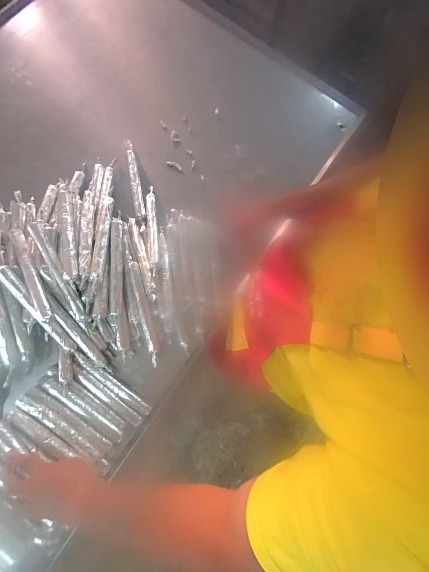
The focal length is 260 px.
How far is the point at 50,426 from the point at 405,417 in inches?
24.52

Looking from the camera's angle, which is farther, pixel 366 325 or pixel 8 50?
pixel 8 50

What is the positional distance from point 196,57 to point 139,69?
0.608 ft

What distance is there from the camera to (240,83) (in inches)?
34.89

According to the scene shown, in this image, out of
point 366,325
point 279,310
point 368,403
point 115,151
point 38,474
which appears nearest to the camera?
point 368,403

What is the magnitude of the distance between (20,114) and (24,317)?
59.6 centimetres

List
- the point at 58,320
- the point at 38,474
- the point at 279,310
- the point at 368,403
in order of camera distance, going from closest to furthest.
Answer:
the point at 368,403 < the point at 279,310 < the point at 38,474 < the point at 58,320

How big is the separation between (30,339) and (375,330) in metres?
0.675

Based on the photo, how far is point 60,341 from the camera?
1.858ft

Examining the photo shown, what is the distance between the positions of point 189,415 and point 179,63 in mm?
1570

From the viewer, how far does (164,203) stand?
736mm

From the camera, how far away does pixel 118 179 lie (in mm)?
755

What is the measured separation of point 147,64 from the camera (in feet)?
2.674

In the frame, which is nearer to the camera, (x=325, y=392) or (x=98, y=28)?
(x=325, y=392)

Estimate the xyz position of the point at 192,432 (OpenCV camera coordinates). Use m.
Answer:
(-0.119, 0.804, 1.404)

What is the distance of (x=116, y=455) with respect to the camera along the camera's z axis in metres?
0.592

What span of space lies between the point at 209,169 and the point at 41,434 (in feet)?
2.506

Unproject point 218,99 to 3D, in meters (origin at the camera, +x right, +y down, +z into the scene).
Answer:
(0.013, -0.618, 0.849)

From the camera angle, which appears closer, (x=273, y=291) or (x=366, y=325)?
(x=366, y=325)

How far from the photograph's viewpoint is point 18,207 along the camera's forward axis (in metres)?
0.625

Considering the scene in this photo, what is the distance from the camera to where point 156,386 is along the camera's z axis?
63.7 centimetres

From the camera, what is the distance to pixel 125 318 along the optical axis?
0.600 metres

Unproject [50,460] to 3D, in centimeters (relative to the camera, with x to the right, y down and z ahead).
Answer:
(-31.7, 33.8, 49.4)
